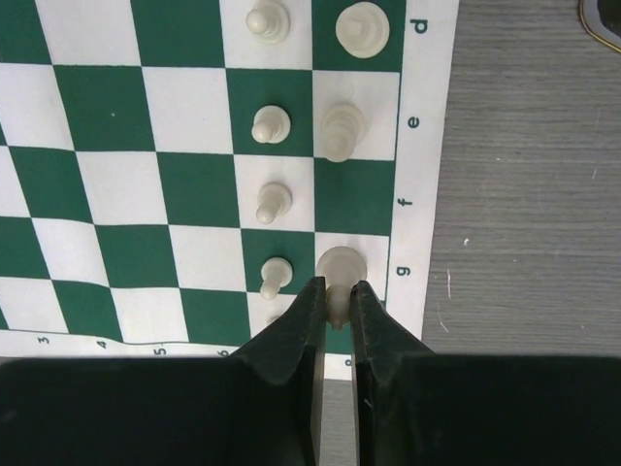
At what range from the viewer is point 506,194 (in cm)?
18.5

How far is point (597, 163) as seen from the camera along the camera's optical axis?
173 mm

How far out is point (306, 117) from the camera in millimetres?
184

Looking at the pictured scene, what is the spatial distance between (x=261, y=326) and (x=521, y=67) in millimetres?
179

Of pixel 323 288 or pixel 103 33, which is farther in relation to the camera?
pixel 103 33

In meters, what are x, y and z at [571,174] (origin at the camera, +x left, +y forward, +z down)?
(-0.116, 0.177, -0.026)

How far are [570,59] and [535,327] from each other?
0.430 ft

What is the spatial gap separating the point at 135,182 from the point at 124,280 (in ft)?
0.191

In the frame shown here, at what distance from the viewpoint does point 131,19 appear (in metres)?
0.179

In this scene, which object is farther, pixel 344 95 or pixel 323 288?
pixel 344 95

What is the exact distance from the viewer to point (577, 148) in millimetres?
172

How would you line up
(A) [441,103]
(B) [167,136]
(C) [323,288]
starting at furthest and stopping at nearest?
(B) [167,136] → (A) [441,103] → (C) [323,288]

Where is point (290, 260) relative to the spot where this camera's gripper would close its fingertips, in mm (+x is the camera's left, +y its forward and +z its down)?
(19, 66, -6)

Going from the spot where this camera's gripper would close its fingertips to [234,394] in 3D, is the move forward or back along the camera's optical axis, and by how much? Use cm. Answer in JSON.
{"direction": "back", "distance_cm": 10.7}

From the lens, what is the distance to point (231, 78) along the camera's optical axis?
182 mm

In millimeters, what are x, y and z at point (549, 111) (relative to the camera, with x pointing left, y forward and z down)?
(-100, 168, -51)

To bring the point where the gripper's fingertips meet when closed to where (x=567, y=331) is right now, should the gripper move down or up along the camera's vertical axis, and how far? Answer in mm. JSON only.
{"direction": "down", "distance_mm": 32}

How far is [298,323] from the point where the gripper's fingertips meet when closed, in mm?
51

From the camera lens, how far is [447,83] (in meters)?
0.169

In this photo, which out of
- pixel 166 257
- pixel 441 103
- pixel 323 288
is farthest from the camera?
pixel 166 257

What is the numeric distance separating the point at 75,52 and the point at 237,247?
0.109 meters

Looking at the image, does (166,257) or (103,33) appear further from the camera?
(166,257)

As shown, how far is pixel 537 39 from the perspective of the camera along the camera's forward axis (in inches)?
6.23

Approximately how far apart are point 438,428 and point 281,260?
0.181 meters

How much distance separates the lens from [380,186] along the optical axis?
19.1 centimetres

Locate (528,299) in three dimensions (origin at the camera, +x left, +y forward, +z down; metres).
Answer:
(-0.112, 0.205, 0.034)

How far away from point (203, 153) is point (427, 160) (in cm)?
10.2
